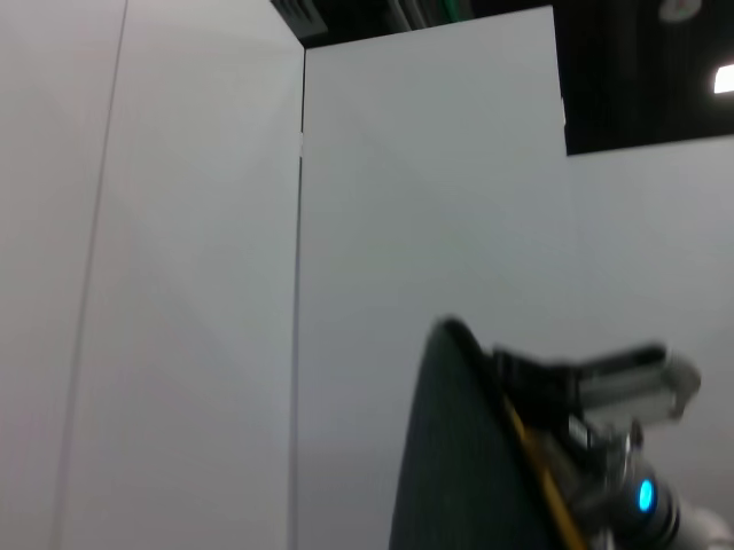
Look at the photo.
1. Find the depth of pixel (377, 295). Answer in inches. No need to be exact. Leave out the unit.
36
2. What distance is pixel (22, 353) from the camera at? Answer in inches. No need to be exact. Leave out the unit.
21
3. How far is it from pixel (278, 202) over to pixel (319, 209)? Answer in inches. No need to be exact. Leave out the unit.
3
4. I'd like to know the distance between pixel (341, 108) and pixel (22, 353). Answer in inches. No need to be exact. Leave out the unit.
24
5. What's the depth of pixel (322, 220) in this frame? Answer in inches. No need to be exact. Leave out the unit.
38
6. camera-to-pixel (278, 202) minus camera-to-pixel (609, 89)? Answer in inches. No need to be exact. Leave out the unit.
-74
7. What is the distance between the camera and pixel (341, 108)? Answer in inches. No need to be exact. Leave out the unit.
40
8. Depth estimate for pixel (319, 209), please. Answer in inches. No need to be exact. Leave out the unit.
38
